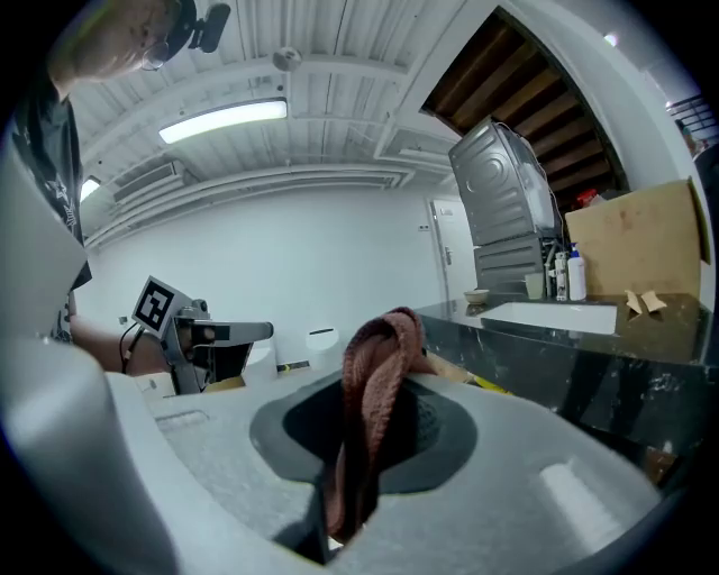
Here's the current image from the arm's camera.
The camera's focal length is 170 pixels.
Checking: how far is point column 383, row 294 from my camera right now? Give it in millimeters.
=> Depth: 2502 millimeters.
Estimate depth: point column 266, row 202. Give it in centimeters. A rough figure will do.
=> It's about 213 centimeters away.
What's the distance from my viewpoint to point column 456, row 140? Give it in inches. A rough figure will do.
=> Around 66 inches.
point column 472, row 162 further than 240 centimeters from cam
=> no
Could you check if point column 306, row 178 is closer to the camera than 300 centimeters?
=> yes
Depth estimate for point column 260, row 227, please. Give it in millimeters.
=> Depth: 2102 millimeters.
